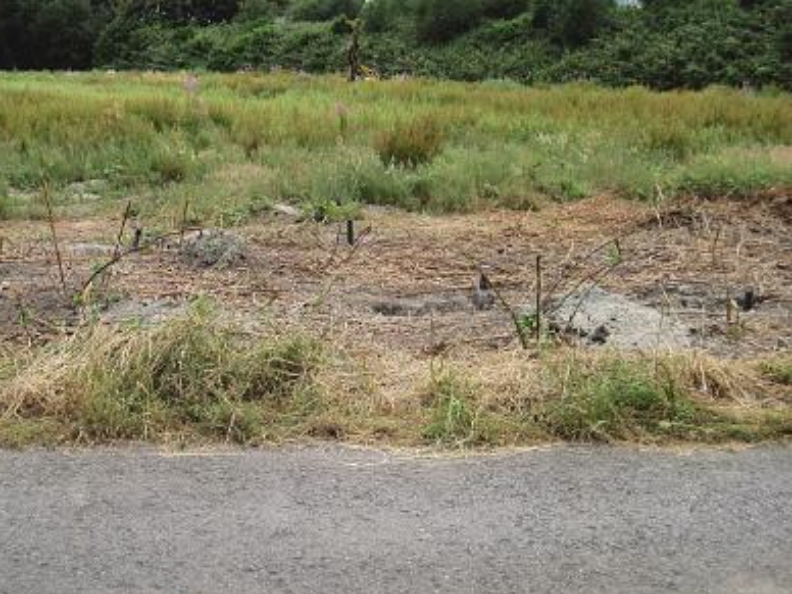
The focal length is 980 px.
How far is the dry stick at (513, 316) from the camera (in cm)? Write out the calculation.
Opposite edges: (478, 276), (528, 342)
Physical size ≈ 40.7 cm
Size in the image = √((528 − 478)² + (342 − 276)²) = 83 px
Depth = focal length × physical size ÷ size in the image = 980 × 40.7 ÷ 83 = 480.6 cm
